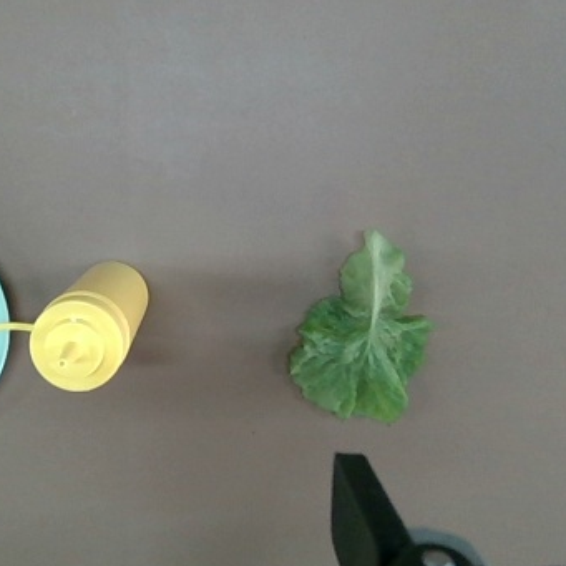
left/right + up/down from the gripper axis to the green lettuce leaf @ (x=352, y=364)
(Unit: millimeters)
155 millimetres right, then 100 millimetres down

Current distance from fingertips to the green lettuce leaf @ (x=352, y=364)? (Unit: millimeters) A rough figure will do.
approx. 431 millimetres

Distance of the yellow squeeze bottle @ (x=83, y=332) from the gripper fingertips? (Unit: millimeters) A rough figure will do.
approx. 248 millimetres

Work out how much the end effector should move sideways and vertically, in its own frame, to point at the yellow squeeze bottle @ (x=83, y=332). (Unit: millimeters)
56 millimetres left, then 30 millimetres down

